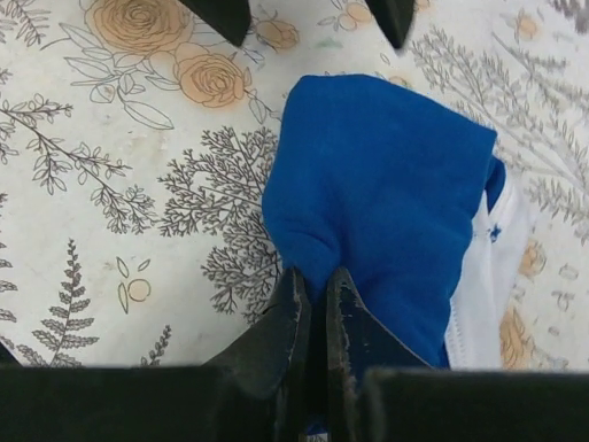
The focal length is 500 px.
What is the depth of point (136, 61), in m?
0.195
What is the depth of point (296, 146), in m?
0.153
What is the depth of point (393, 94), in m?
0.160
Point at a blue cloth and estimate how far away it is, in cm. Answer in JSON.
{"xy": [386, 167], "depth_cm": 15.3}
